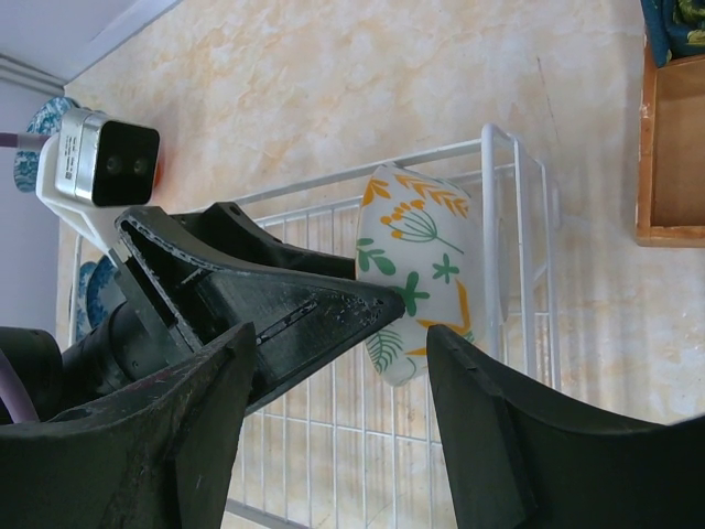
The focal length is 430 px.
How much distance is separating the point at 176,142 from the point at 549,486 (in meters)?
0.596

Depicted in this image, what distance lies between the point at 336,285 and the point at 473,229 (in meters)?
0.064

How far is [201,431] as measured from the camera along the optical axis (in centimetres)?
9.2

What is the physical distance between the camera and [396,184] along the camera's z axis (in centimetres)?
18.9

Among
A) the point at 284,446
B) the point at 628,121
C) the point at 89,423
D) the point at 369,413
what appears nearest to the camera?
the point at 89,423

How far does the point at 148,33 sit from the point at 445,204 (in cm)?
63.7

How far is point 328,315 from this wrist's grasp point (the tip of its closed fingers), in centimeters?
1.9

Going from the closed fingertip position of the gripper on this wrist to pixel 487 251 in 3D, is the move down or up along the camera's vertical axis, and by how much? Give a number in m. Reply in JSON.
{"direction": "up", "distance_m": 0.026}

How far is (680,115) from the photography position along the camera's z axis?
245 millimetres

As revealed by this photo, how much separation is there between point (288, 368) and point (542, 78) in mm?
262

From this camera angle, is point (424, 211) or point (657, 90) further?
point (657, 90)

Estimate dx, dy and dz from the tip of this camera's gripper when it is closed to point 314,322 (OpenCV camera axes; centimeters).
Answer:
(-1.1, 0.1, 1.9)

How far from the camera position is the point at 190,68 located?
553mm

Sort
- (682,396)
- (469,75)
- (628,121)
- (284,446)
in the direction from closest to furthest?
1. (682,396)
2. (628,121)
3. (469,75)
4. (284,446)

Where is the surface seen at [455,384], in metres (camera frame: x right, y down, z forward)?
(0.026, 0.030, 0.110)

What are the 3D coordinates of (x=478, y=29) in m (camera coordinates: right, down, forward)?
(0.096, -0.181, 0.324)

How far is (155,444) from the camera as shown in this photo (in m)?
0.071

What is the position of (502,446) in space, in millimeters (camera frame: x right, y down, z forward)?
(27, 32, 78)

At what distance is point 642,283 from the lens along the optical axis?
0.256 m

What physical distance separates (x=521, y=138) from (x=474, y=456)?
26.3cm

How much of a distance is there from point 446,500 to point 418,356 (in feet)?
0.672

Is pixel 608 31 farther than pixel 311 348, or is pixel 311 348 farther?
pixel 608 31

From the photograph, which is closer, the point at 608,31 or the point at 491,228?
the point at 491,228

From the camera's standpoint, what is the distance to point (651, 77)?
21.7 centimetres

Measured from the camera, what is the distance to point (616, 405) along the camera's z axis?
261mm

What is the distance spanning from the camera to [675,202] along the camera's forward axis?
24.4 cm

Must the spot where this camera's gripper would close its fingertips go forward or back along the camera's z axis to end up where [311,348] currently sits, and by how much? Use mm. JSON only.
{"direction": "forward", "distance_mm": 22}
